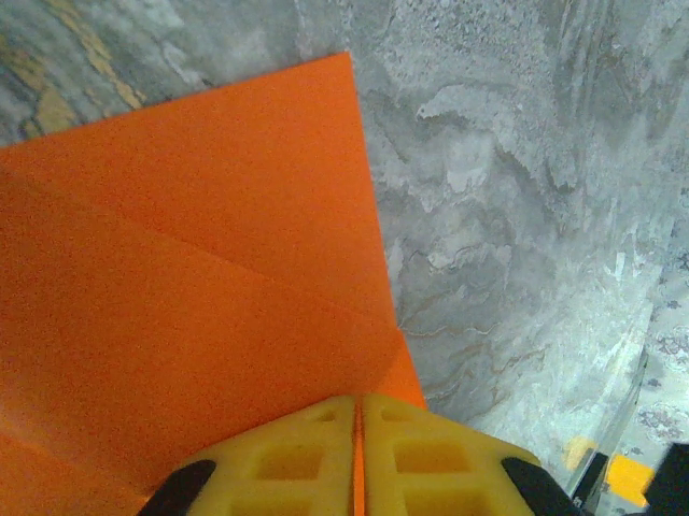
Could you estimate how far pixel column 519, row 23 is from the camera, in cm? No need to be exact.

11 centimetres

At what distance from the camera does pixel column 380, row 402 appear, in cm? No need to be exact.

8 centimetres

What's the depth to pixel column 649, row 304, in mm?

456 millimetres

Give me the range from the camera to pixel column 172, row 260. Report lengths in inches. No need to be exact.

2 inches

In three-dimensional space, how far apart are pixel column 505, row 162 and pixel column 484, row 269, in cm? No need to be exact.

3 centimetres

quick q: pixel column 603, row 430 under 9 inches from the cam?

no

